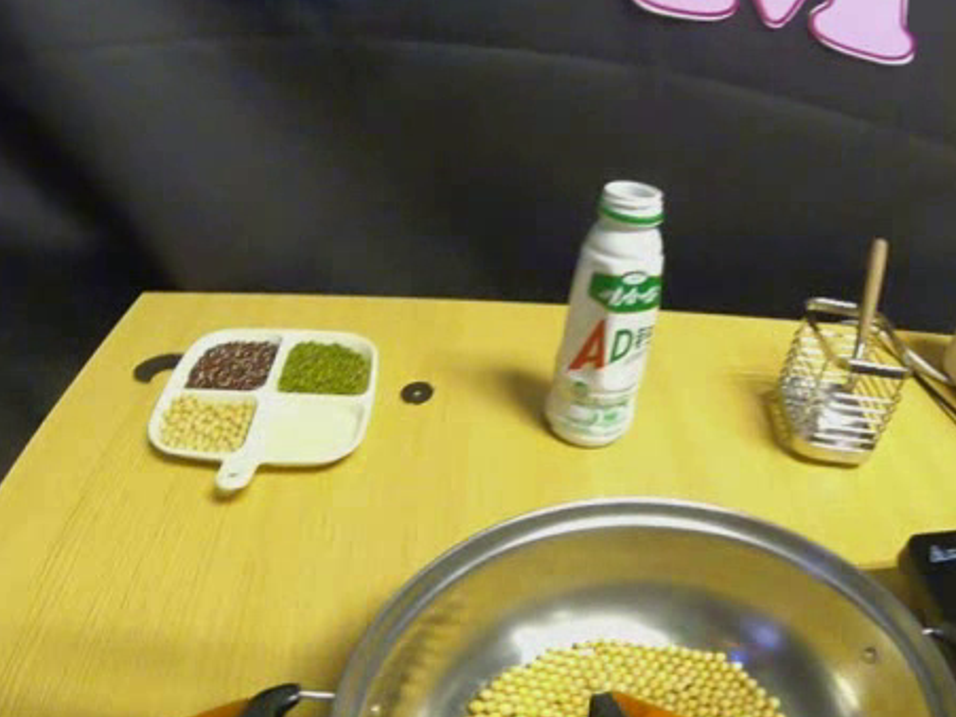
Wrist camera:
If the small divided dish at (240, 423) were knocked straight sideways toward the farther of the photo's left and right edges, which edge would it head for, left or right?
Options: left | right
right
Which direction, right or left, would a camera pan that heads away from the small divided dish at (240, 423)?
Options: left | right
right
